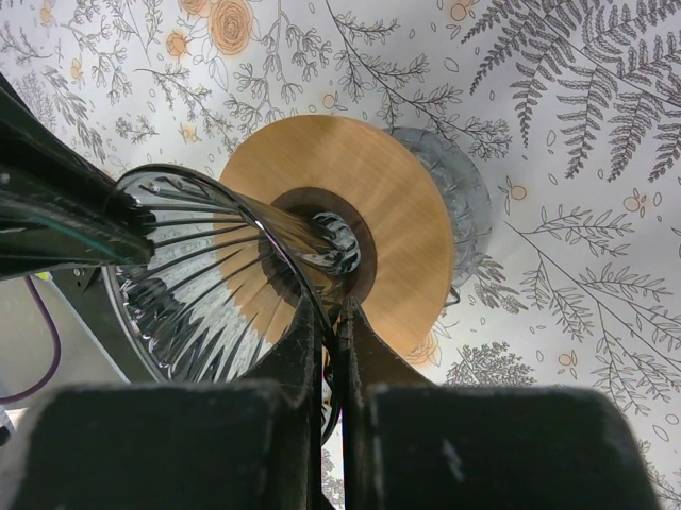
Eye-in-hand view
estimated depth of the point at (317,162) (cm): 17
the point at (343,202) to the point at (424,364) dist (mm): 173
